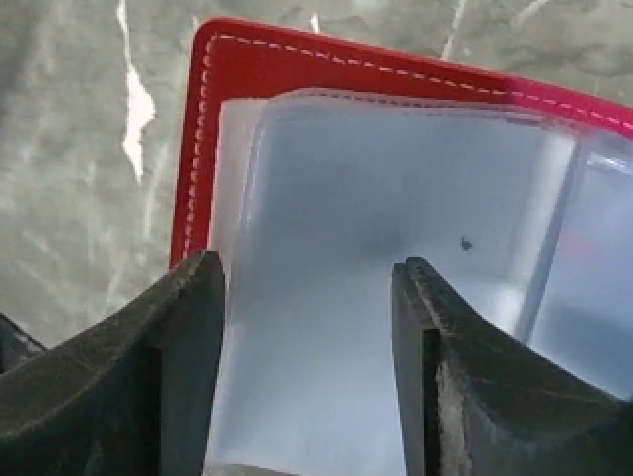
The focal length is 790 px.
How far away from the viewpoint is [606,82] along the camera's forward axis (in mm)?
137

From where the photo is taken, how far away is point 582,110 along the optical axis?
0.135 meters

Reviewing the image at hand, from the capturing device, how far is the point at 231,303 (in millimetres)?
162

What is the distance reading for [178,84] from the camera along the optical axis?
0.755ft

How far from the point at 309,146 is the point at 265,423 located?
66mm

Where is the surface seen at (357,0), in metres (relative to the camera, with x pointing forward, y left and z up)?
(0.172, -0.009, 0.053)

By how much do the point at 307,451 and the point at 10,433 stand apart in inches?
4.63

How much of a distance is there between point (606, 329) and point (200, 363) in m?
0.072

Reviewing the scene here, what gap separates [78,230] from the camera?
1.001ft

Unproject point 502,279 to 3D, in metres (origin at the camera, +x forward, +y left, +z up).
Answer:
(0.147, -0.035, -0.008)

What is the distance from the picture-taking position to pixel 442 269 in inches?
5.90

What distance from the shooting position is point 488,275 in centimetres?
14.8

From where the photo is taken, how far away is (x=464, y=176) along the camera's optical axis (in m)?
0.142

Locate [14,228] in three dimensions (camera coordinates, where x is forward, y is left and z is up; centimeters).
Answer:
(35.0, 13.4, 0.5)

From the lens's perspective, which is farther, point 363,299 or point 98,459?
point 363,299

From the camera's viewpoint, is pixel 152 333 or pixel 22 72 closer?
pixel 152 333

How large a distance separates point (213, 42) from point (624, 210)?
0.262ft

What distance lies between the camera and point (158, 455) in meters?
0.099

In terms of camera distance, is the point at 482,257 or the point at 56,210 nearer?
the point at 482,257

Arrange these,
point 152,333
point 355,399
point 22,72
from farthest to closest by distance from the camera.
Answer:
point 22,72, point 355,399, point 152,333

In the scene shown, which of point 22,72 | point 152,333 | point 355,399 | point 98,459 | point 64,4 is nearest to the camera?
point 98,459

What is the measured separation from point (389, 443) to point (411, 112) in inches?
3.01

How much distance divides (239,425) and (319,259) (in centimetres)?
4.4
